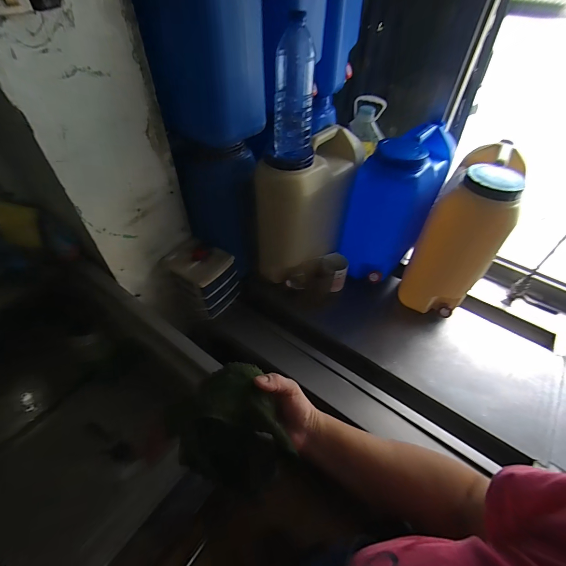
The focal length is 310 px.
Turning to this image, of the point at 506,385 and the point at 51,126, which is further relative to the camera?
the point at 506,385

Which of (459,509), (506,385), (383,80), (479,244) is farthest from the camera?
(383,80)

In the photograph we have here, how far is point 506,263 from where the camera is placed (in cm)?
110.4

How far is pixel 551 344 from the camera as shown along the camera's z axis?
964 millimetres

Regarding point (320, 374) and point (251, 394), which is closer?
point (251, 394)

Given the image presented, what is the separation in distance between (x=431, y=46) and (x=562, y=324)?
1.093m

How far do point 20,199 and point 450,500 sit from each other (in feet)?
3.333

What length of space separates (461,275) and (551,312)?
0.381 m

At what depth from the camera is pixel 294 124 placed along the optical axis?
67.1 centimetres

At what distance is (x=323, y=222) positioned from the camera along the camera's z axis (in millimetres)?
954

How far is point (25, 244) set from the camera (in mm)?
744

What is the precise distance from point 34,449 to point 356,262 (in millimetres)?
1092

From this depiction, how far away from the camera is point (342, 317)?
102.0cm

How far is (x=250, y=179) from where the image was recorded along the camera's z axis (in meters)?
0.797

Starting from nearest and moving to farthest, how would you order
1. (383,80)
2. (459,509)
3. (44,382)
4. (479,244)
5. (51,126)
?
(459,509) → (51,126) → (479,244) → (44,382) → (383,80)

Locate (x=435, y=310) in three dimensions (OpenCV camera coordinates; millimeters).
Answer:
(473, 86, 972)

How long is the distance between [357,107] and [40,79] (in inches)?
32.12

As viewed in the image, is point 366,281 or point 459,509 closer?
point 459,509

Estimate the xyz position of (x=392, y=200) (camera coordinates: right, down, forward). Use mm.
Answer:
(289, -219, 830)

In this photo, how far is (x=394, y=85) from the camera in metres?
1.338

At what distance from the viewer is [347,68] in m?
0.962

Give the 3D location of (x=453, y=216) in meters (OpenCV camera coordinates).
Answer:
(0.392, -0.153, 0.723)

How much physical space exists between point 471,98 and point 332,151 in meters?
0.774
